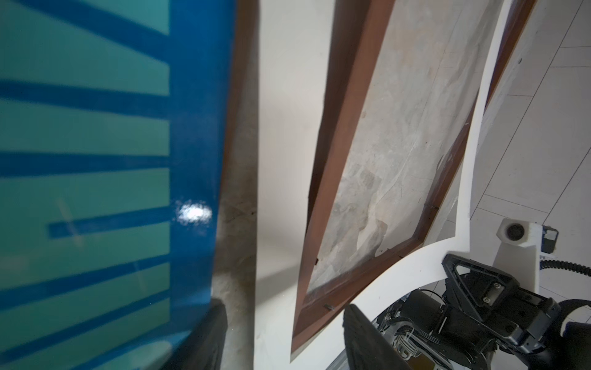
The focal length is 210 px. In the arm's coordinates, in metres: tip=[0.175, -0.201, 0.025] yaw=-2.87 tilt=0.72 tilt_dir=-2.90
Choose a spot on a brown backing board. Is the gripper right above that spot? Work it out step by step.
Brown backing board: at (319, 305)
Spot straight below the gripper: (267, 296)
Offset right in the picture ≈ 0.053 m
Offset up in the picture ≈ -0.059 m
Picture right, in the arm's axes = (cos(yaw), sin(yaw)) = (cos(-2.87), sin(-2.87)) = (-0.963, -0.268)
Picture up, in the arm's axes = (-sin(yaw), cos(yaw)) = (0.268, -0.963)
Move = offset right × picture right + offset up × picture up = 0.053 × (-0.963, -0.268) + (-0.059) × (0.268, -0.963) = (-0.067, 0.043) m
New position = tip + move = (0.175, -0.201) + (-0.067, 0.043) = (0.108, -0.158) m
Distance to move = √((-0.067)² + 0.043²) = 0.080 m
Lined up (within 0.02 m)? 0.080 ≥ 0.02, so no
